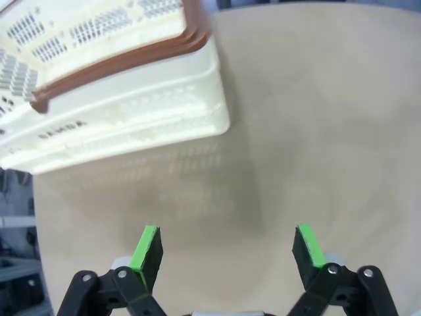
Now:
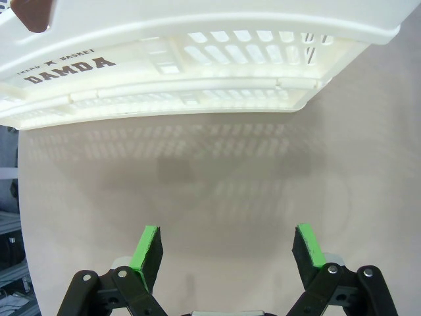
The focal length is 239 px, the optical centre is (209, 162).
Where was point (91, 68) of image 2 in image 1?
[75, 127]
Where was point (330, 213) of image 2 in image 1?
[265, 206]
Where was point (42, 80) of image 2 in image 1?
[47, 136]
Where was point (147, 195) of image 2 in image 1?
[127, 210]
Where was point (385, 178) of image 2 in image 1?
[314, 170]
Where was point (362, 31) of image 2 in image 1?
[186, 81]
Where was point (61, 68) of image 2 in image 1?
[58, 129]
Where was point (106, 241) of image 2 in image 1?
[103, 249]
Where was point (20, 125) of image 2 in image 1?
[33, 170]
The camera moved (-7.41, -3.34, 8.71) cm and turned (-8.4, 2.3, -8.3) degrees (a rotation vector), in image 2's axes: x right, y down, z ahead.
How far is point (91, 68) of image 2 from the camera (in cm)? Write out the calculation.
Same point in image 1: (75, 127)
Lens distortion: too large to triangulate
Depth ≈ 13.3 cm
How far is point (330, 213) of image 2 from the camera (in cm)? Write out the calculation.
Same point in image 1: (265, 206)
Lens distortion: too large to triangulate
Depth ≈ 23.1 cm
